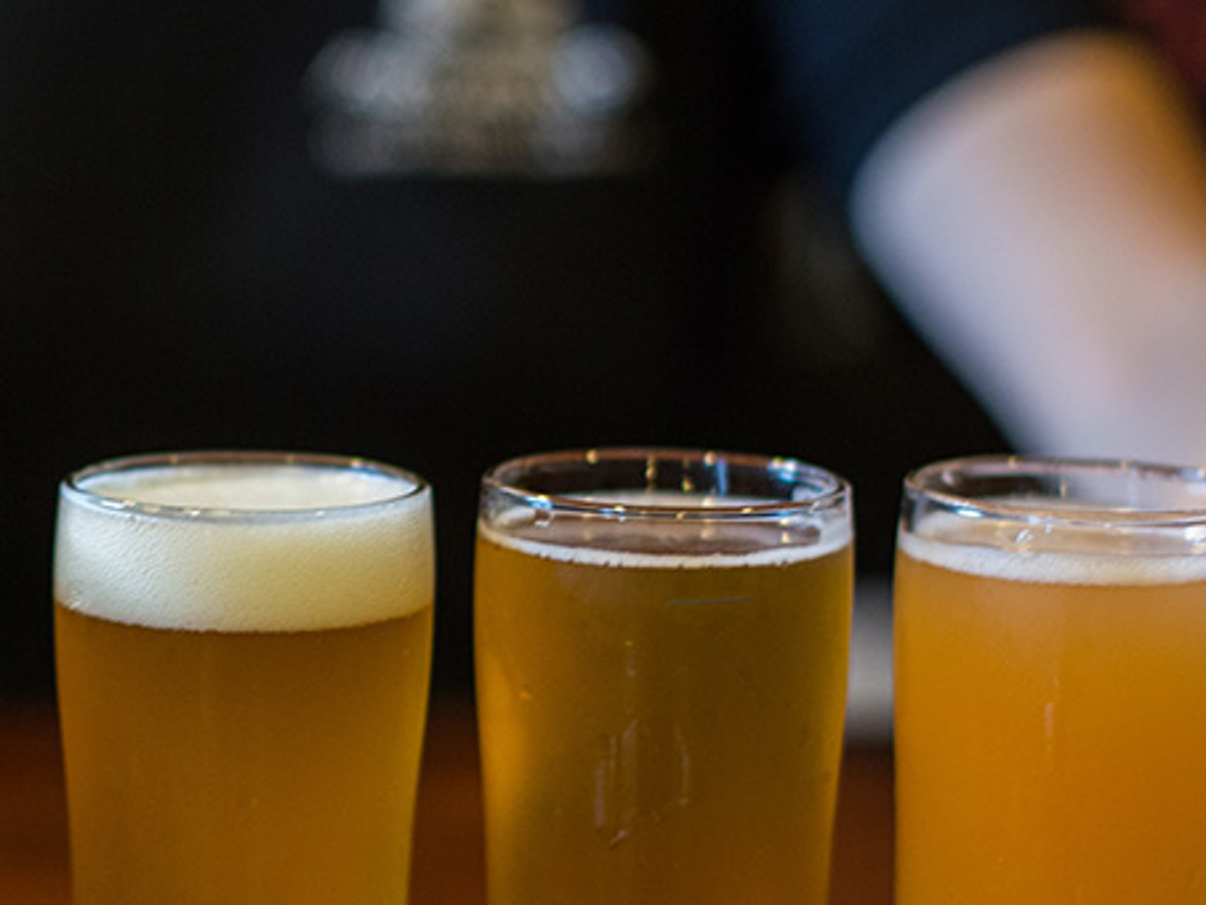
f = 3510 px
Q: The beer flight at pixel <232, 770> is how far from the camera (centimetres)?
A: 53.7 cm
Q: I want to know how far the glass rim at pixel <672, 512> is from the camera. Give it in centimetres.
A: 53.6 cm
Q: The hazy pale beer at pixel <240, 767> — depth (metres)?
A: 0.537 m
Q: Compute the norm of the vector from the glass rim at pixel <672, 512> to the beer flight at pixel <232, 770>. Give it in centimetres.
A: 7.8 cm
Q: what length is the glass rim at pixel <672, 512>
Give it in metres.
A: 0.058 m
